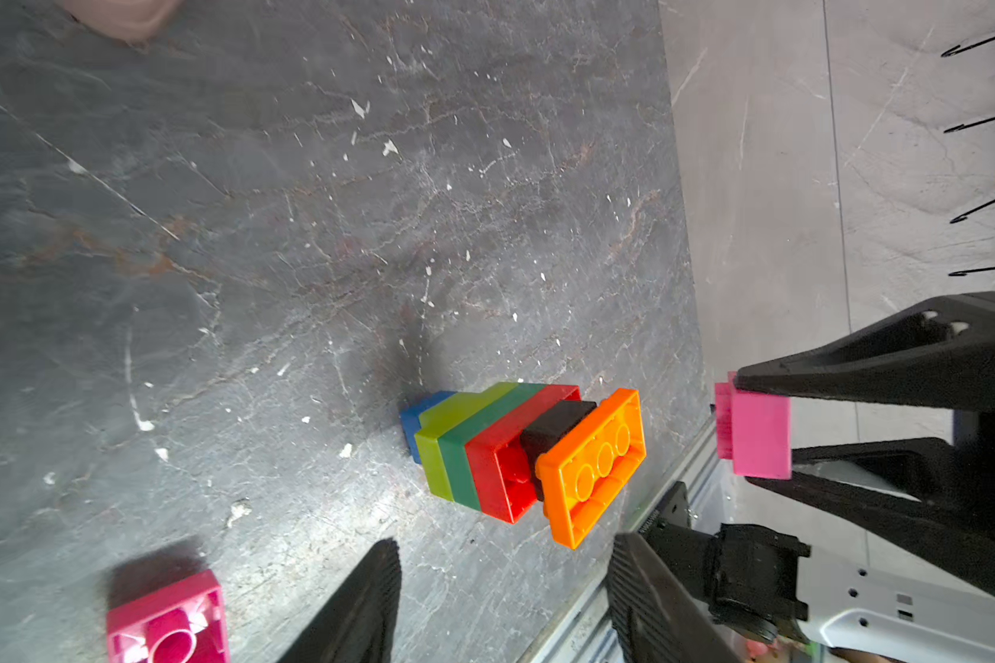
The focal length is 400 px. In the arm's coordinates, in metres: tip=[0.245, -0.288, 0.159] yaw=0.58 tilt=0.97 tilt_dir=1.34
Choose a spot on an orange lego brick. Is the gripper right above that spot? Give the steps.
Orange lego brick: at (589, 464)
Going straight down, the gripper lands at: (295, 482)
Offset right in the image ≈ 0.058 m
Offset up in the image ≈ 0.014 m
Image right, in the arm's axes = (cos(yaw), sin(yaw)) = (cos(0.58), sin(0.58)) = (0.836, 0.548)
Image up, in the arm's axes = (-sin(yaw), cos(yaw)) = (-0.548, 0.836)
Move = offset right × image right + offset up × image up = 0.058 × (0.836, 0.548) + 0.014 × (-0.548, 0.836) = (0.041, 0.043) m
New position = tip + move = (0.245, -0.288) + (0.041, 0.043) = (0.286, -0.245) m
Length of the move = √(0.041² + 0.043²) = 0.059 m
Lined up (within 0.02 m)? 0.059 ≥ 0.02, so no
